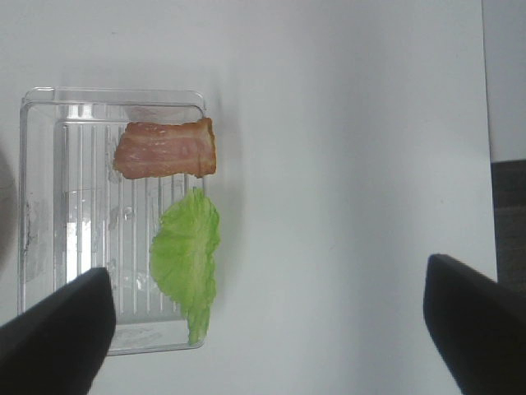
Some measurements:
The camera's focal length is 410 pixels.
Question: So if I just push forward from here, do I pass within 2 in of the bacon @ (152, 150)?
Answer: nope

